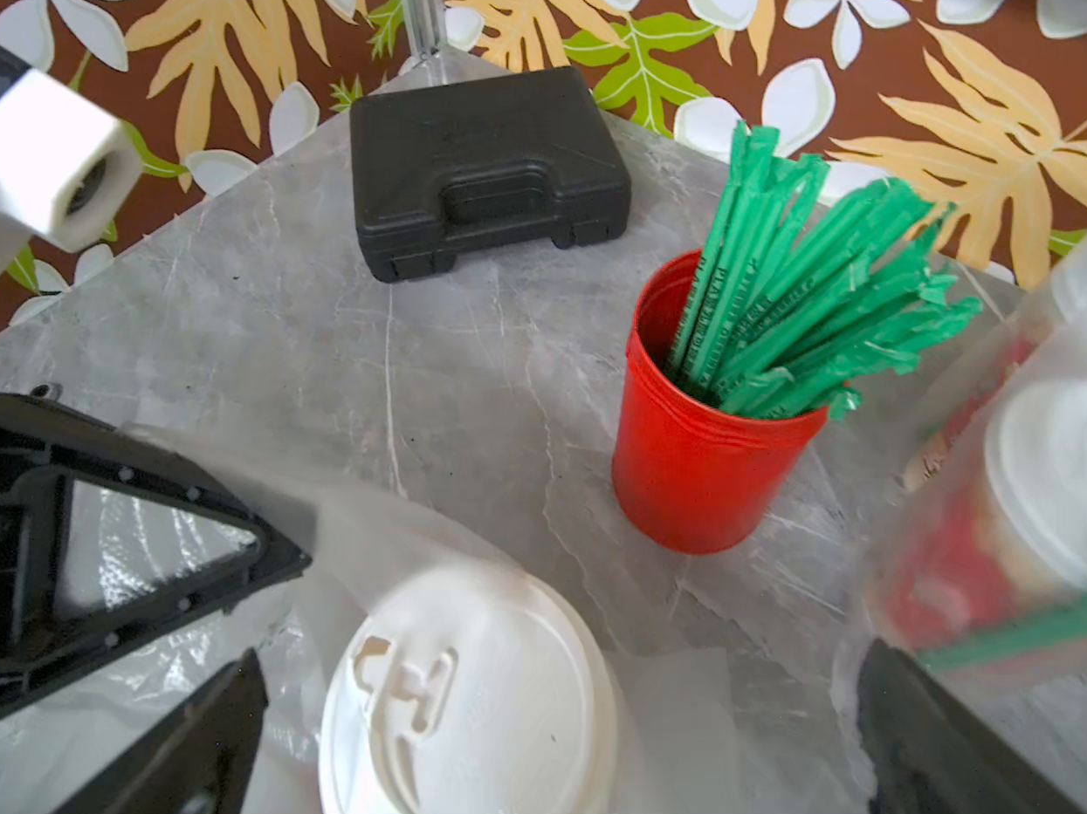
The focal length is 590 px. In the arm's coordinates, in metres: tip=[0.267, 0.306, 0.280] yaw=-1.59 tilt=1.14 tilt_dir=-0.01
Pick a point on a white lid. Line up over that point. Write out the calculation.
White lid: at (466, 739)
Where the gripper would land: (557, 761)
Offset right in the image ≈ -0.025 m
Offset up in the image ≈ 0.005 m
Image right, in the arm's axes = (cos(yaw), sin(yaw)) = (cos(-1.59), sin(-1.59)) = (-0.019, -1.000)
Image up, in the arm's axes = (-sin(yaw), cos(yaw)) = (1.000, -0.019)
Move = offset right × image right + offset up × image up = -0.025 × (-0.019, -1.000) + 0.005 × (1.000, -0.019) = (0.005, 0.025) m
Goal = tip + move = (0.267, 0.306) + (0.005, 0.025) = (0.272, 0.331) m
Length of the move = √(0.005² + 0.025²) = 0.025 m
Lined up before moving (within 0.02 m)? 0.025 ≥ 0.02, so no
